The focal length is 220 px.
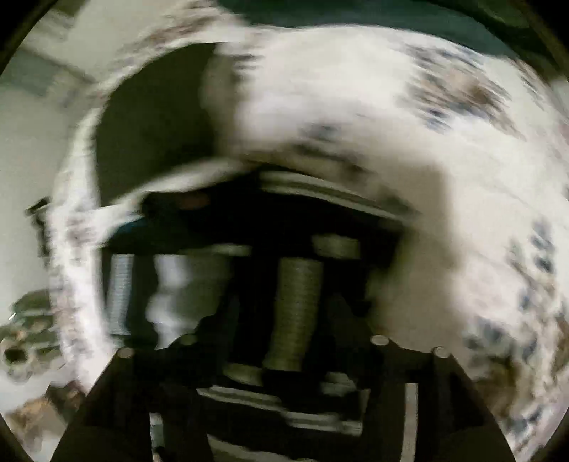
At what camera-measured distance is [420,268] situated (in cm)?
20.0

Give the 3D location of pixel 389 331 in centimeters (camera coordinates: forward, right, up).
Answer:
(20.6, 12.1, -9.6)

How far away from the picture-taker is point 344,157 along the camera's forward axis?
22.7cm

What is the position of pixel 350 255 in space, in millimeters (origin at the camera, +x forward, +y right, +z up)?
(209, 71, -11)

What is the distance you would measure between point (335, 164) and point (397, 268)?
134 mm

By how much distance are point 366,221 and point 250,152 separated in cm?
16.6

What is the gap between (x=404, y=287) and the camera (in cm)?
20.5

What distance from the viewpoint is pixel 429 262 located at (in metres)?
0.20

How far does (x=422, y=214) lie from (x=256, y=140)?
22.2 cm

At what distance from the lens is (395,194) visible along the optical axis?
0.21 metres

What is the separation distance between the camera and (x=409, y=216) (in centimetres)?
20.4

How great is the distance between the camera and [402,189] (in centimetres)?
20.7

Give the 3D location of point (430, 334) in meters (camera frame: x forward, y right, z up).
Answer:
(0.190, 0.173, -0.103)

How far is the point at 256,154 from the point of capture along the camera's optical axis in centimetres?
25.9

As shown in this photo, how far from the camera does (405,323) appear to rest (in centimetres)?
20.1
